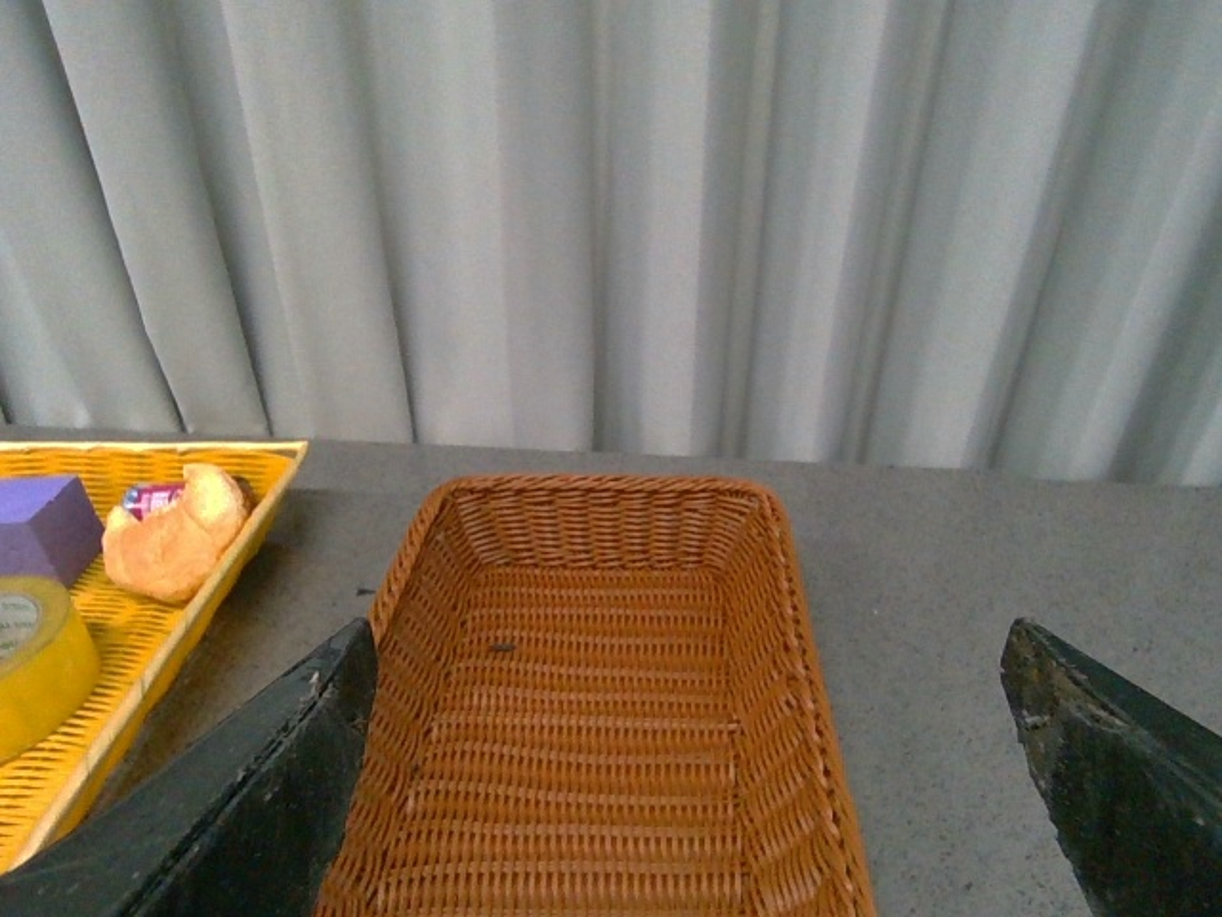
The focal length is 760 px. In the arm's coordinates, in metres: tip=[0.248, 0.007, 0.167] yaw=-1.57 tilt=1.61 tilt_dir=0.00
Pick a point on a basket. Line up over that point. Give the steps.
Basket: at (604, 736)
Going straight down, the gripper lands: below the image
Error right in the image: about -0.019 m
Error up in the image: about 0.222 m
Image right, in the arm's axes = (cos(yaw), sin(yaw)) = (cos(-1.57), sin(-1.57)) = (0.001, -1.000)
Image up, in the arm's axes = (-sin(yaw), cos(yaw)) = (1.000, 0.001)
Move = error right * image right + error up * image up = -0.019 * (0.001, -1.000) + 0.222 * (1.000, 0.001) = (0.222, 0.019) m
Target = tip + move = (0.248, 0.007) + (0.222, 0.019) = (0.470, 0.026) m
Length of the move = sqrt(0.222^2 + 0.019^2) = 0.223 m
Lined up to begin with (within 0.02 m)? 0.223 >= 0.02, so no
